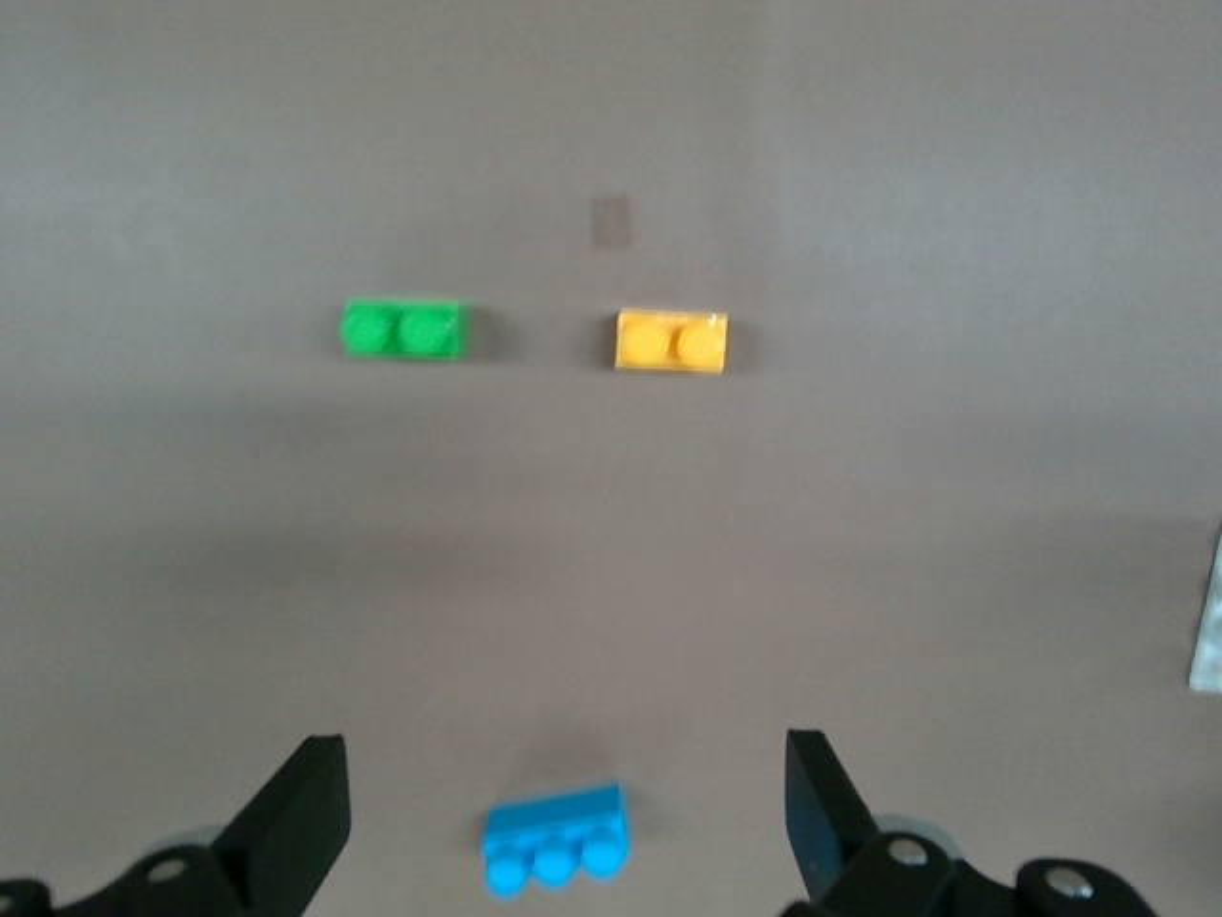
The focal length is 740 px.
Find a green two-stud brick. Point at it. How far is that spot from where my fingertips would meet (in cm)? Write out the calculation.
Where the fingertips would meet: at (570, 746), depth ≈ 16.4 cm
Green two-stud brick: at (392, 329), depth ≈ 40.9 cm
Forward = object depth − fingertip depth = 40.9 − 16.4 = 24.5 cm
Right of the fingertips ≈ -11.4 cm
Down from the fingertips ≈ -13.8 cm
Total distance = √(forward² + right² + down²) = √(24.5² + (-11.4)² + (-13.8)²) = 30.3 cm
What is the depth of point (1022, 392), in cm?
47.2
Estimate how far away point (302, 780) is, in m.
0.129
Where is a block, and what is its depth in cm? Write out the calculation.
Pixel: (548, 835)
Edge pixels: (483, 855), (627, 829)
Size in the image = √((627 − 483)² + (855 − 829)²) = 146 px
True size ≈ 9.6 cm
Distance = focal length × true size ÷ size in the image = 740 × 9.6 ÷ 146 = 48.7 cm
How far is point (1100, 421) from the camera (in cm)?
47.7
